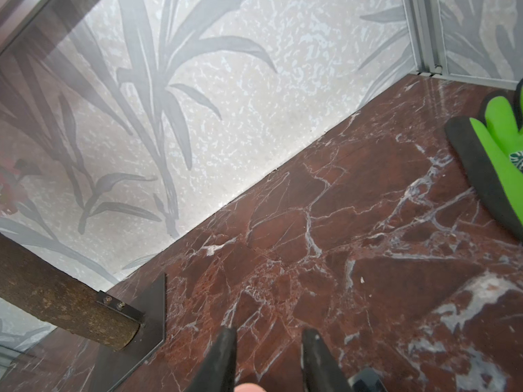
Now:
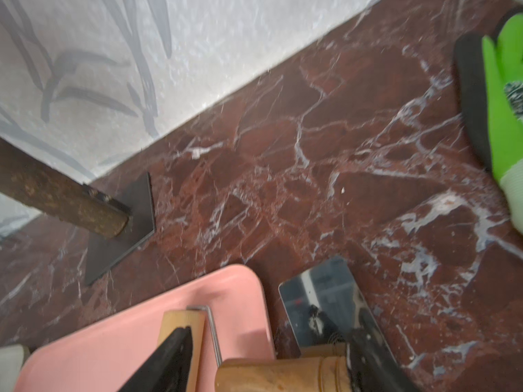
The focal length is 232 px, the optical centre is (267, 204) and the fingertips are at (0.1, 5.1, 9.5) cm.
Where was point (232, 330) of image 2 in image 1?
out of view
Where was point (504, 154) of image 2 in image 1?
out of view
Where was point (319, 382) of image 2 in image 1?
out of view
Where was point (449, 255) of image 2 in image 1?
[517, 361]
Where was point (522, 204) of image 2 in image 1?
out of view
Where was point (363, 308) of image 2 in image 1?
out of view
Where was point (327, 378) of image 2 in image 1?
out of view
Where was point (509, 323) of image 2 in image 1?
out of view
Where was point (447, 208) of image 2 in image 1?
[493, 294]
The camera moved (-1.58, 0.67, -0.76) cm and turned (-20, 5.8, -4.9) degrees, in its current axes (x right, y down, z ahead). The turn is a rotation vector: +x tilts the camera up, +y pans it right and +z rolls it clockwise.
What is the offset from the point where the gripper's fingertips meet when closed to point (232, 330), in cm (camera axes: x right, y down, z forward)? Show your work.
Same point in image 1: out of view, so can't triangulate
Depth by eye: about 22.5 cm
Right of the camera: about -3.3 cm
Down from the camera: about 11.3 cm
Offset = (right, down, depth) - fingertips = (-3.3, 11.3, 22.5) - (0.1, 5.1, 9.5) = (-3.4, 6.2, 13.0) cm
Would the fingertips close on that exact spot? no
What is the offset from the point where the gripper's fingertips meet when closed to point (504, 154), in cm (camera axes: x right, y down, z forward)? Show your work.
Same point in image 1: out of view, so can't triangulate
Depth by eye: about 17.9 cm
Right of the camera: about 18.3 cm
Down from the camera: about -3.7 cm
Offset = (right, down, depth) - fingertips = (18.3, -3.7, 17.9) - (0.1, 5.1, 9.5) = (18.2, -8.8, 8.4) cm
Would the fingertips close on that exact spot? no
